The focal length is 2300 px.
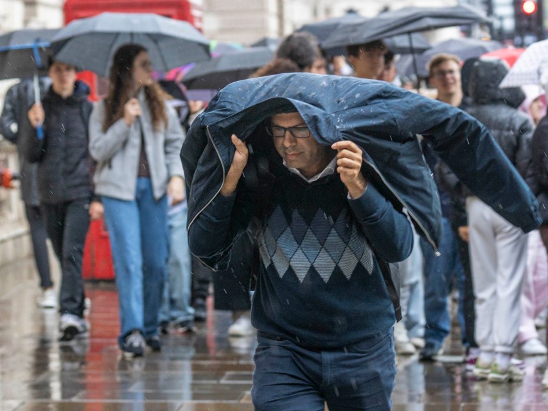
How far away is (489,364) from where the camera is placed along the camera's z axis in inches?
540

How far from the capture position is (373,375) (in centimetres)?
763

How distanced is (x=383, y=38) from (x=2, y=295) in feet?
21.6

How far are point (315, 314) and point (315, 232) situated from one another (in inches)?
10.8

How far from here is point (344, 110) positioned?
7.39 m

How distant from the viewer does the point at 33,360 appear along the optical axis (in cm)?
1516

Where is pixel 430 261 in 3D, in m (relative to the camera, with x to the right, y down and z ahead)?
(1.03, 0.37, 15.15)

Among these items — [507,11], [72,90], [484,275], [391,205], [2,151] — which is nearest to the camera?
[391,205]

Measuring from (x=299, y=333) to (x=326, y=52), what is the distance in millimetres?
13066

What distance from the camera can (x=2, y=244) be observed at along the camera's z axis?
81.4 feet

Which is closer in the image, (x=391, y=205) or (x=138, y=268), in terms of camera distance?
(x=391, y=205)

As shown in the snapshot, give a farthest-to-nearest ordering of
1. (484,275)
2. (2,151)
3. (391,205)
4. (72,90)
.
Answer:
(2,151), (72,90), (484,275), (391,205)

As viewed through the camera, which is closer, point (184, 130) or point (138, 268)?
point (138, 268)

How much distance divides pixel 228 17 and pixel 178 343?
37.6 metres

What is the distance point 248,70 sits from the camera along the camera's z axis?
66.6 ft

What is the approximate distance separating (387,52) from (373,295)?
7.92 m

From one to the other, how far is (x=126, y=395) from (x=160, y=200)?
2.64 m

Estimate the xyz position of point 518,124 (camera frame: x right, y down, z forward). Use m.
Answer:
(1.43, -0.47, 13.39)

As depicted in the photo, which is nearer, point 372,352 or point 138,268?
point 372,352

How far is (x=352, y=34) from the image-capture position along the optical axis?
15792 mm

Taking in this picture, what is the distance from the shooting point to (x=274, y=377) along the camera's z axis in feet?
25.0

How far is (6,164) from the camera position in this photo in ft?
84.2

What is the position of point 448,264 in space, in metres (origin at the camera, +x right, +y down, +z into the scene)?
(1.17, 0.39, 15.36)
